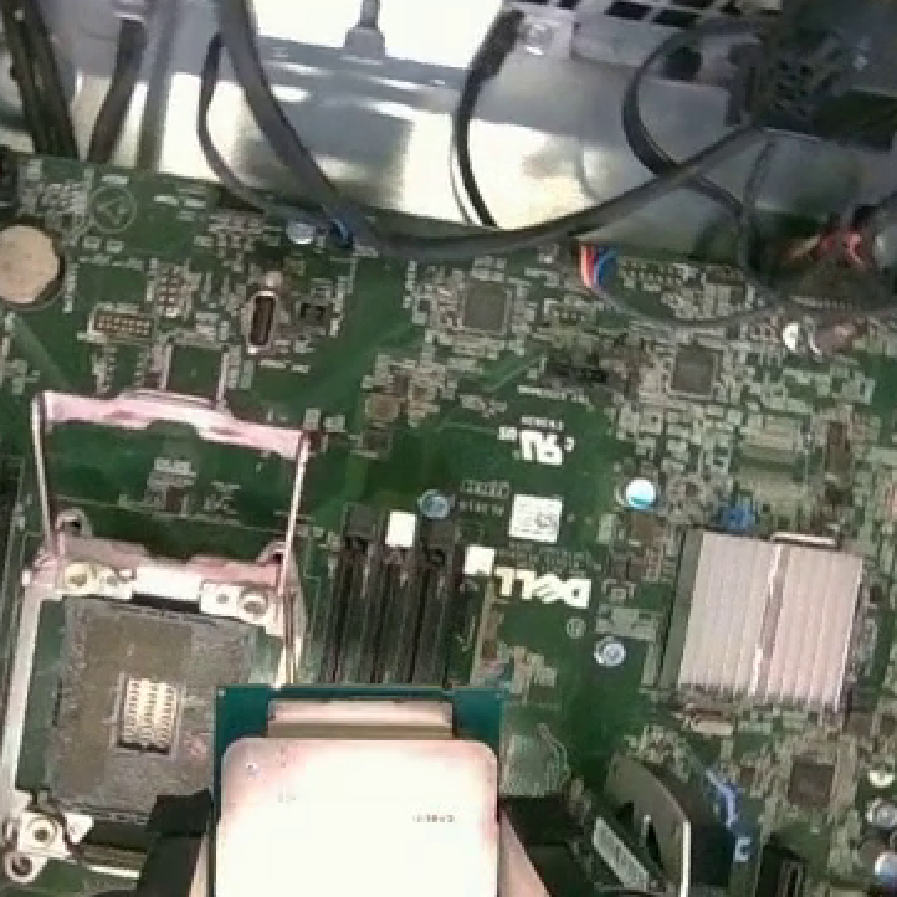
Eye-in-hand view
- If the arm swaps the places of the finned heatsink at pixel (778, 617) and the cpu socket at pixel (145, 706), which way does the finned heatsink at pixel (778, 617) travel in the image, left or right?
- Left
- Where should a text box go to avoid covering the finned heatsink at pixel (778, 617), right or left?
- Left
